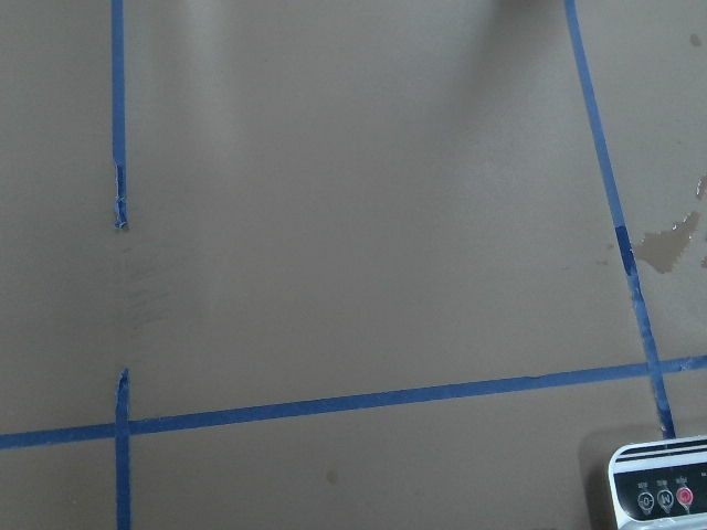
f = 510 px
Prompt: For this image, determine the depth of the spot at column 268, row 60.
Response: Maybe 43.6 cm.

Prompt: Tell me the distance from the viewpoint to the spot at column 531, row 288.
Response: Roughly 40.8 cm from the viewpoint.

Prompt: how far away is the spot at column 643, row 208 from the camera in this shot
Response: Close to 42.9 cm.

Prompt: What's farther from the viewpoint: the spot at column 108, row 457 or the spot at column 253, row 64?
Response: Probably the spot at column 253, row 64.

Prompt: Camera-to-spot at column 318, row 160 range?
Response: Roughly 41.9 cm from the viewpoint.

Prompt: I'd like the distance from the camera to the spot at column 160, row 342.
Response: Close to 37.9 cm.

